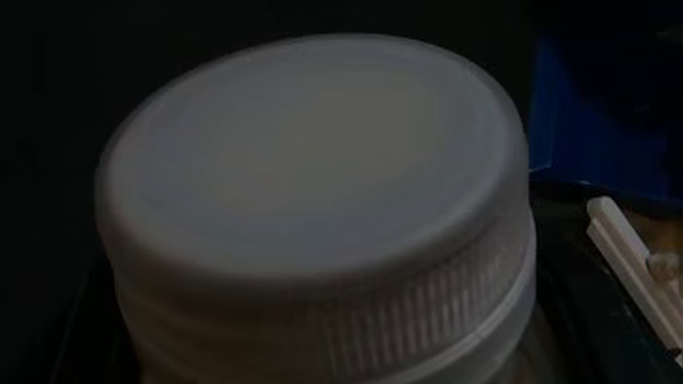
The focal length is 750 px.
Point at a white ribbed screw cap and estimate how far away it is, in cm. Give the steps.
Position in the image: (318, 224)
Endpoints: (111, 260), (531, 219)
Size in the image = √((531 − 111)² + (260 − 219)²) = 422 px
Physical size ≈ 3.6 cm
Depth = focal length × physical size / size in the image = 750 × 3.6 / 422 = 6.4 cm
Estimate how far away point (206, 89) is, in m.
0.07
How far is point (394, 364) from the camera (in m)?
0.06
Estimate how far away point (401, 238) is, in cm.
5.7
